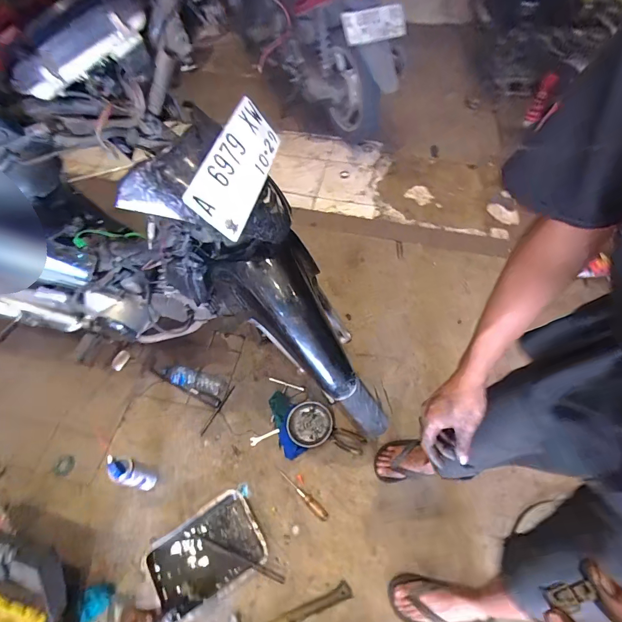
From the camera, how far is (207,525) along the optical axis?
103.8 cm

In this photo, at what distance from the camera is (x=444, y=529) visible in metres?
1.07

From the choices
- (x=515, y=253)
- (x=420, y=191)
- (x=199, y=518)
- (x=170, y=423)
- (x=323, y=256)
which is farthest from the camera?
(x=420, y=191)

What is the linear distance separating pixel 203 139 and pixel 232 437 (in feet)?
3.07

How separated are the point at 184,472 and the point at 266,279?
793mm

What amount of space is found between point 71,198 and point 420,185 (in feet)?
5.03

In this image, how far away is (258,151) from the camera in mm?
649

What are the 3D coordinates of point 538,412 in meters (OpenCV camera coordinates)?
(0.335, 0.149, 0.537)

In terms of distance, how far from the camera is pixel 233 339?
4.635 feet

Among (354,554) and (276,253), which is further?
(354,554)

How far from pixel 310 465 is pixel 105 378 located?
834 mm

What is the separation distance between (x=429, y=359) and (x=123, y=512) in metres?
1.13

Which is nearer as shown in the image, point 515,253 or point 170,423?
point 515,253

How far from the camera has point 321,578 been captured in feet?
3.29

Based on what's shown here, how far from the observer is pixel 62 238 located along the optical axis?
97.4cm

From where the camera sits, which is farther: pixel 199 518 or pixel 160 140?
pixel 199 518

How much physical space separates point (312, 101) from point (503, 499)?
6.646 ft

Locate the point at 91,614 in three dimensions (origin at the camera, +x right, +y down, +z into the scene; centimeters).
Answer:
(-59.6, 82.4, 99.0)

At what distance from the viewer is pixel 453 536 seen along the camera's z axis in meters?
1.06

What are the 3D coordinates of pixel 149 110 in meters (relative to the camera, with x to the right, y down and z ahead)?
(-0.263, -0.326, 0.592)

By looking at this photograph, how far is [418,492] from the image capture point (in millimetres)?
1114

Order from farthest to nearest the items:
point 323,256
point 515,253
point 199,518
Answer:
point 323,256
point 199,518
point 515,253

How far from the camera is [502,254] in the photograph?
156.2cm
